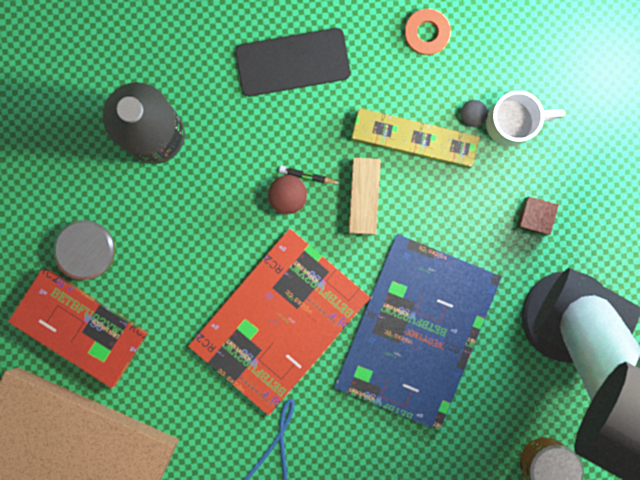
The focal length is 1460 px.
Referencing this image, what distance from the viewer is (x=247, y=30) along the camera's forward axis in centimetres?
211.5

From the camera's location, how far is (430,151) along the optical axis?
2.07 m

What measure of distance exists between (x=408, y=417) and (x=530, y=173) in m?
0.40

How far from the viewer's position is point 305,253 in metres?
2.09

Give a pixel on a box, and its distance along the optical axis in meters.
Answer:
[415, 138], 2.074 meters

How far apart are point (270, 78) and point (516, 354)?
53.5 centimetres

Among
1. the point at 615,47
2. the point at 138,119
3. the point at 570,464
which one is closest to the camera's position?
the point at 138,119

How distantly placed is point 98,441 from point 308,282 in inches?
14.60

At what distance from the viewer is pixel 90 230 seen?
206.9 centimetres

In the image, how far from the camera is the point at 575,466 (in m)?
1.99

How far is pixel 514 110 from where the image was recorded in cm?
211.3

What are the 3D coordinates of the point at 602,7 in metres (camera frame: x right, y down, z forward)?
(0.412, -0.339, 2.123)

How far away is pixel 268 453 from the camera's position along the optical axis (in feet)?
6.87

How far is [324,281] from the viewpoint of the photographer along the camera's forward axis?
6.859 feet

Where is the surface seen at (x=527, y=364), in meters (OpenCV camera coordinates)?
(0.300, 0.180, 2.107)

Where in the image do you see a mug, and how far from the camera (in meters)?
(517,118), 2.113 meters

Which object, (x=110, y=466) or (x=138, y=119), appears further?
(x=110, y=466)

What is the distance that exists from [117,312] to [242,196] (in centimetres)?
24.6

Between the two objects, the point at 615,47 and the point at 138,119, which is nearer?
the point at 138,119
